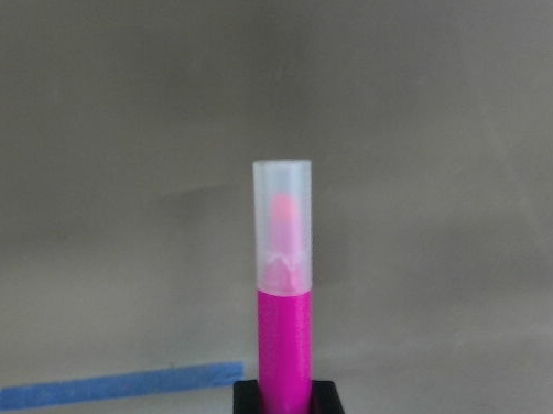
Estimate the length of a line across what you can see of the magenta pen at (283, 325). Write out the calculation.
Actual span ≈ 1.5 cm
Edges: (259, 325), (311, 325)
Span in pixels = 311 - 259 = 52 px
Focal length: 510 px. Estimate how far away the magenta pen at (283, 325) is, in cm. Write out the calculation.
Distance from the camera = focal length * actual span / span in pixels = 510 * 1.5 / 52 = 14.7 cm
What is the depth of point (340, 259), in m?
0.173
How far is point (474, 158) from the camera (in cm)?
16.2
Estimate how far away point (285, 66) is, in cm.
15.5
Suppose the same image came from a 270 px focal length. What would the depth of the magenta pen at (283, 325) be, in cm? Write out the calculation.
Distance from the camera = focal length * actual span / span in pixels = 270 * 1.5 / 52 = 7.8 cm
